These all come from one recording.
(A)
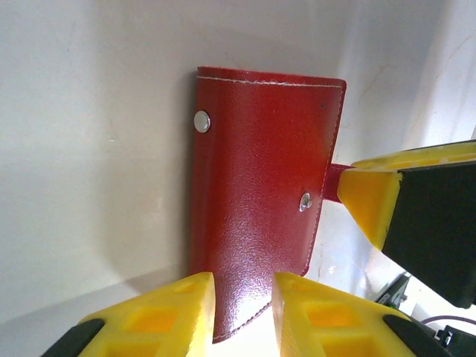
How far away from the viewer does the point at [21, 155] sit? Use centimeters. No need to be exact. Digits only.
7
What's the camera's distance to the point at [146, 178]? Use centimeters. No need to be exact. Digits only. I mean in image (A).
9
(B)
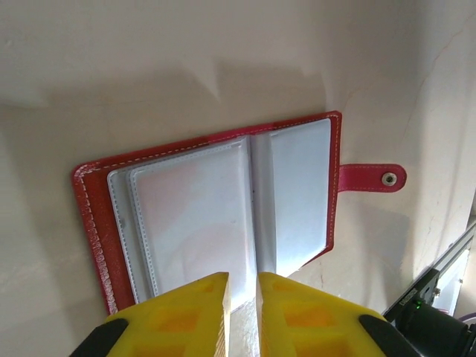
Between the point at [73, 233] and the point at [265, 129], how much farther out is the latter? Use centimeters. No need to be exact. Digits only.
5
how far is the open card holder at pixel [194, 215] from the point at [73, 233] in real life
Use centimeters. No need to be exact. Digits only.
5
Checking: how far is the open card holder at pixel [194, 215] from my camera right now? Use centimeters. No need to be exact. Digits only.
13
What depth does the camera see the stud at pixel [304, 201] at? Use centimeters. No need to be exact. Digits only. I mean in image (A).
13
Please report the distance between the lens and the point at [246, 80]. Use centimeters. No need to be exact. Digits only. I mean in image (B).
14
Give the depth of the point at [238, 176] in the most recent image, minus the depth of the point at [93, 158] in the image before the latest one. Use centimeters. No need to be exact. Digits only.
6
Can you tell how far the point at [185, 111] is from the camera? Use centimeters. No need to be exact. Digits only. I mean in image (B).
13
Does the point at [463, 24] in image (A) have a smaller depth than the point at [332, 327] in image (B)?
no
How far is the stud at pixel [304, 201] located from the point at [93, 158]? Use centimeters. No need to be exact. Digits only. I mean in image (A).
9
